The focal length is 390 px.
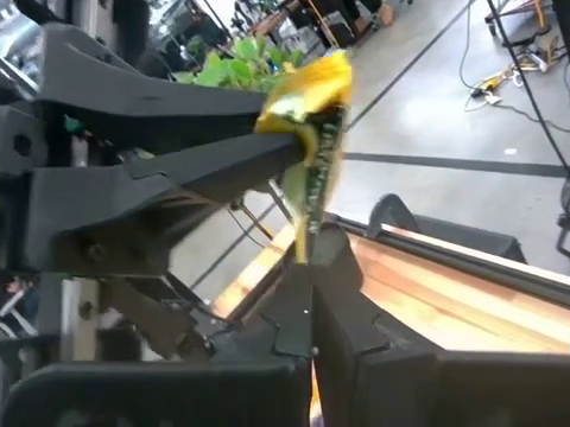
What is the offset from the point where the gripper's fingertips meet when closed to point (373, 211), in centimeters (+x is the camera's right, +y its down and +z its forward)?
(15.1, -2.2, 58.5)

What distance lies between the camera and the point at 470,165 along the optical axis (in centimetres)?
200.2

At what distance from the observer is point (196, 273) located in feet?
9.101

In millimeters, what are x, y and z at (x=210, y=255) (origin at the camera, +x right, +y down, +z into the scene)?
(-554, 313, 2839)

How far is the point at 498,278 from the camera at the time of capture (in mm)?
494

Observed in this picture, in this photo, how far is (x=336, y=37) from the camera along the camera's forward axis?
455.7 centimetres

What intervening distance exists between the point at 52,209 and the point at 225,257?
104.74 inches

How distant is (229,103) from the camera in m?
0.119

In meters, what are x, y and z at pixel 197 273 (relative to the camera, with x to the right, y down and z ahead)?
(-0.634, 0.434, 2.762)

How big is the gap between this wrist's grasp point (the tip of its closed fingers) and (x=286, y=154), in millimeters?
38

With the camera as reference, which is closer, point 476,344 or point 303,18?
point 476,344

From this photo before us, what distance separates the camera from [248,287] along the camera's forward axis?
822mm

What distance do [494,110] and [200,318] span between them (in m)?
2.139

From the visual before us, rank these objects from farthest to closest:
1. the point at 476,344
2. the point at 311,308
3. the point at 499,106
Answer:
the point at 499,106
the point at 476,344
the point at 311,308

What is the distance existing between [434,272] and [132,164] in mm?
541

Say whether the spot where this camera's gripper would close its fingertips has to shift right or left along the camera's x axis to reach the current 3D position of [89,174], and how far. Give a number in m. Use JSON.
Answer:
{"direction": "left", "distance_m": 0.068}

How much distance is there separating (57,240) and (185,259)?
3.059 metres

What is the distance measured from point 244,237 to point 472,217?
5.097ft

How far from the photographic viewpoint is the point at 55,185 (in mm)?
118

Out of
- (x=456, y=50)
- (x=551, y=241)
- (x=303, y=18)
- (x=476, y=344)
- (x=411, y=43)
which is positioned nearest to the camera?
(x=476, y=344)

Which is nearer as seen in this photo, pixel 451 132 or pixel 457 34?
pixel 451 132

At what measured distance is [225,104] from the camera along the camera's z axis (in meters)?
0.119

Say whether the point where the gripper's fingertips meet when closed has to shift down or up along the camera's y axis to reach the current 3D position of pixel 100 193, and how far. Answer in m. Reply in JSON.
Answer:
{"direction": "up", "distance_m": 0.025}

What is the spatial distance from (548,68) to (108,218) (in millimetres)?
2716

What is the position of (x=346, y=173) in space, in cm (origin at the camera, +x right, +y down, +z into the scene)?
(42.3, -27.7, 270.2)

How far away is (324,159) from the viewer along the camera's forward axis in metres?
0.114

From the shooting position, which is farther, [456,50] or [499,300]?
[456,50]
